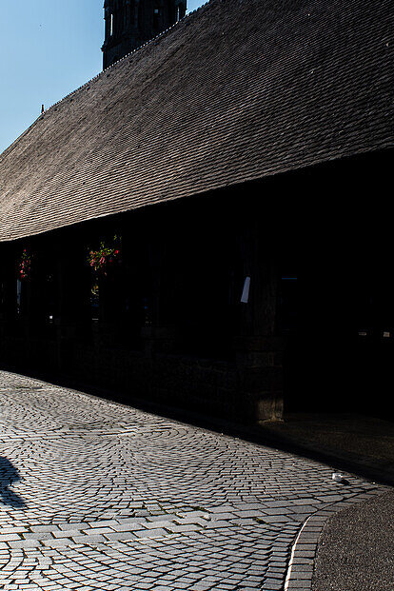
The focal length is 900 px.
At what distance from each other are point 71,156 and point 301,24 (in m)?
8.53

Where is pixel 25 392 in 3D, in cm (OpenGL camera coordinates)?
(-277, -156, -1470)

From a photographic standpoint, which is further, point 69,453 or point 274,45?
point 274,45

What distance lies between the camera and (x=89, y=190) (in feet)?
55.5

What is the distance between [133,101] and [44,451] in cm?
1331

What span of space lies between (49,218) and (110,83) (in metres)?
9.47

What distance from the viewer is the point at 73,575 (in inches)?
200

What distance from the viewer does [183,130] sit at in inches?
605

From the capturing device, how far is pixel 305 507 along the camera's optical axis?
664 centimetres

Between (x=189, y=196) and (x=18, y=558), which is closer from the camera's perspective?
(x=18, y=558)

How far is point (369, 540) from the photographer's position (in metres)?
5.56

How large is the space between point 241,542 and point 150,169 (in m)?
9.68

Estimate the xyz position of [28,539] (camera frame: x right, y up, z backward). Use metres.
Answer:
(-1.06, -1.52, -5.77)

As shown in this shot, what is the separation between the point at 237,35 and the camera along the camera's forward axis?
17734 millimetres

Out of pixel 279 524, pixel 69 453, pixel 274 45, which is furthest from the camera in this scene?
pixel 274 45

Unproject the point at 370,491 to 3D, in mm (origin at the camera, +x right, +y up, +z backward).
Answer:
(1342, -1508, -7160)

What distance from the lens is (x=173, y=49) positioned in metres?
22.0

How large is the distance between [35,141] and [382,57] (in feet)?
66.0

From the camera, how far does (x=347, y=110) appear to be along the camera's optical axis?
34.1ft

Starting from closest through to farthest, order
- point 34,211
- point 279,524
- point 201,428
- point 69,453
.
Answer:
1. point 279,524
2. point 69,453
3. point 201,428
4. point 34,211

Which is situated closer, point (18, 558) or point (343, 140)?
point (18, 558)

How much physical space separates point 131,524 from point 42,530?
0.59 meters

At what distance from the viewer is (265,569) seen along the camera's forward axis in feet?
17.0
